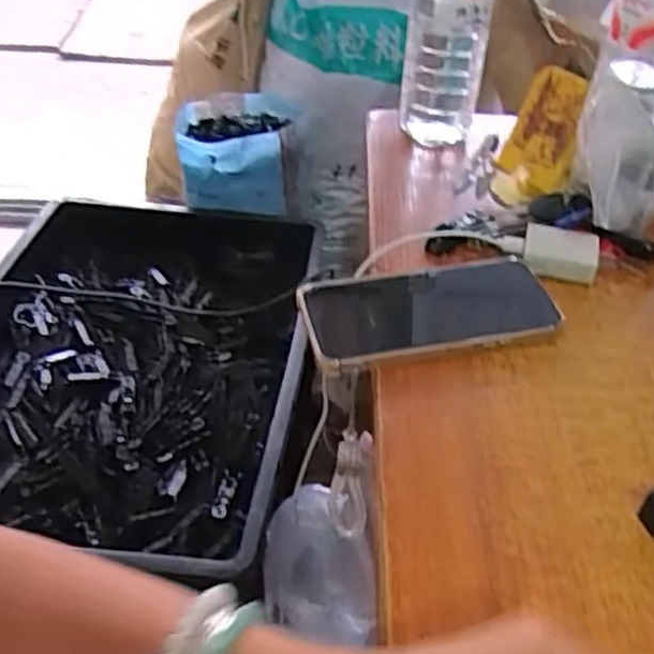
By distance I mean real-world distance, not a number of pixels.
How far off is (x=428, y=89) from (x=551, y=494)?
40.1 cm

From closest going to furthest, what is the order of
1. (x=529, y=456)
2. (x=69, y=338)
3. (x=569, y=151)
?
1. (x=529, y=456)
2. (x=569, y=151)
3. (x=69, y=338)

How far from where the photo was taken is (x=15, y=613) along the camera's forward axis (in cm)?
28.2

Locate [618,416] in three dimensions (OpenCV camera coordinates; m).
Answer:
(0.177, 0.054, 0.429)

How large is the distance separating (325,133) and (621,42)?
0.678 metres

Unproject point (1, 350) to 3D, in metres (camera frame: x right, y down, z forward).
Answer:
(-0.403, 0.030, 0.950)

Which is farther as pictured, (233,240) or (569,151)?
(233,240)

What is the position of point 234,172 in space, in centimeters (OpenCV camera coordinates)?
(-13.1, -22.6, 109.5)

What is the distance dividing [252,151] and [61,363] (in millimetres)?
404

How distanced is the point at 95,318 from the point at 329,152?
0.497m

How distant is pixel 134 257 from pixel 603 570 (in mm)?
903

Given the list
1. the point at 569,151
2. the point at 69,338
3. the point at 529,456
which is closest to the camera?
the point at 529,456

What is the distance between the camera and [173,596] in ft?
0.965

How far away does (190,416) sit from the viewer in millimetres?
872

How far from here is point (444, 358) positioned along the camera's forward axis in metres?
0.457

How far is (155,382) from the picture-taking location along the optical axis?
919 millimetres

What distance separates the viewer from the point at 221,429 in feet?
2.791

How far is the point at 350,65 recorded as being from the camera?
4.029 feet

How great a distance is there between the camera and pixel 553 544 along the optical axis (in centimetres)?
36.1

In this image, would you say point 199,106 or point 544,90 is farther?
point 199,106

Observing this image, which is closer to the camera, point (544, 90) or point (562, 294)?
point (562, 294)

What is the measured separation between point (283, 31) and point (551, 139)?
770 mm

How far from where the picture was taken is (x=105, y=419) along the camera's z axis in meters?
0.856
